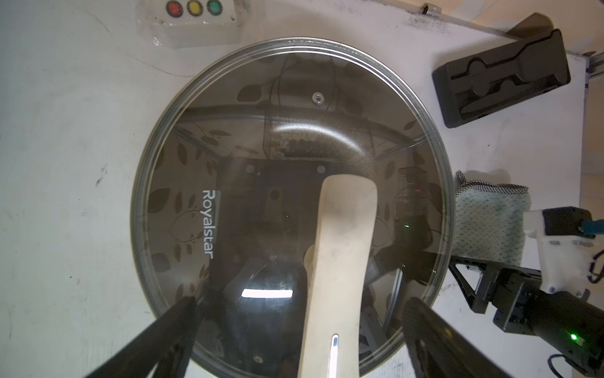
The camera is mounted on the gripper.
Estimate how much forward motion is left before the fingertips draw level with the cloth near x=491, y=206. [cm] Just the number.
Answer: 24.5
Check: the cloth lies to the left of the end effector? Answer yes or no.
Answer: no
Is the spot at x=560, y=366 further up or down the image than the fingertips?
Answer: down
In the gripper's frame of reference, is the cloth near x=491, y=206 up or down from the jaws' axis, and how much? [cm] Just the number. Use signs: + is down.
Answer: 10.1
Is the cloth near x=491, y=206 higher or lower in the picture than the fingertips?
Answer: higher
